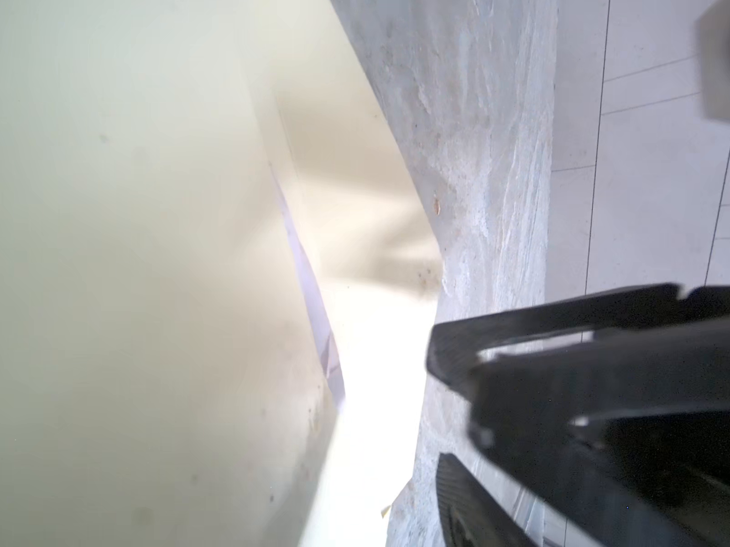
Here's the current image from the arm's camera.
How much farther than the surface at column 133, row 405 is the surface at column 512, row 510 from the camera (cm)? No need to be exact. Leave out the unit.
33
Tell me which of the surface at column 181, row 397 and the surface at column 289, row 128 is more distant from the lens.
surface at column 289, row 128
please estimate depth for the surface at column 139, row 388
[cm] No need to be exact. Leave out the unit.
7
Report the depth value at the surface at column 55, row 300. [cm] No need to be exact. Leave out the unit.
6
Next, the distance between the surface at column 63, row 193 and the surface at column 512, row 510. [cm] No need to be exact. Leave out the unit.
53
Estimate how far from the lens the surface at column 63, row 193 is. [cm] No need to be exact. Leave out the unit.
6
